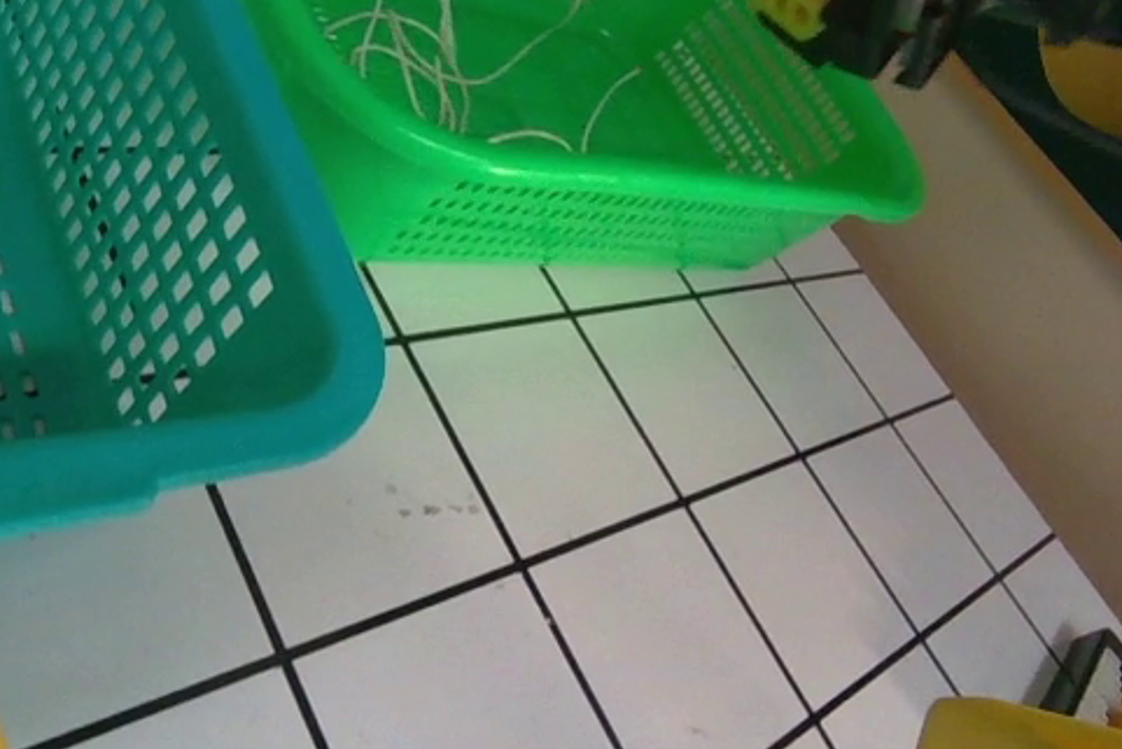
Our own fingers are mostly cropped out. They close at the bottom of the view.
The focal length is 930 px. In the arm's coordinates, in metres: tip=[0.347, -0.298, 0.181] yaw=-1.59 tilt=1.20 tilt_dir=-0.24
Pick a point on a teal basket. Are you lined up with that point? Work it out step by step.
Teal basket: pixel (155, 325)
Spot straight below the gripper: below the picture
Error right in the picture ≈ -0.027 m
Error up in the picture ≈ 0.150 m
Picture right, in the arm's axes = (cos(yaw), sin(yaw)) = (cos(-1.59), sin(-1.59)) = (-0.019, -1.000)
Picture up, in the arm's axes = (-sin(yaw), cos(yaw)) = (1.000, -0.019)
Move = error right * picture right + error up * picture up = -0.027 * (-0.019, -1.000) + 0.150 * (1.000, -0.019) = (0.151, 0.024) m
Target = tip + move = (0.347, -0.298) + (0.151, 0.024) = (0.498, -0.274) m
Length of the move = sqrt(0.151^2 + 0.024^2) = 0.153 m
Lined up (within 0.02 m)? 0.153 >= 0.02, so no
